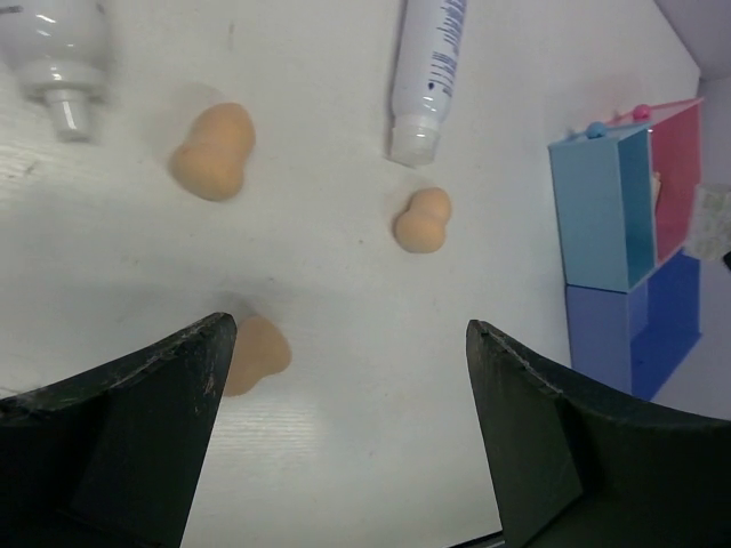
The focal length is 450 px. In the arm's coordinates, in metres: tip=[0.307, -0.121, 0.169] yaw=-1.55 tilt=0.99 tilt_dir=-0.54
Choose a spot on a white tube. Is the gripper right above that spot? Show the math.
White tube: pixel (432, 23)
Spot straight below the gripper: (194, 286)
Gap right in the picture ≈ 0.153 m
Gap up in the picture ≈ 0.180 m
Picture right, in the arm's axes = (cos(yaw), sin(yaw)) = (cos(-1.55), sin(-1.55)) = (0.021, -1.000)
Picture up, in the arm's axes = (-sin(yaw), cos(yaw)) = (1.000, 0.021)
Move = gap right × picture right + gap up × picture up = 0.153 × (0.021, -1.000) + 0.180 × (1.000, 0.021) = (0.183, -0.149) m
Goal = tip + move = (0.307, -0.121) + (0.183, -0.149) = (0.490, -0.270) m
Distance to move = √(0.183² + (-0.149)²) = 0.236 m
Lined up (within 0.02 m)? 0.236 ≥ 0.02, so no
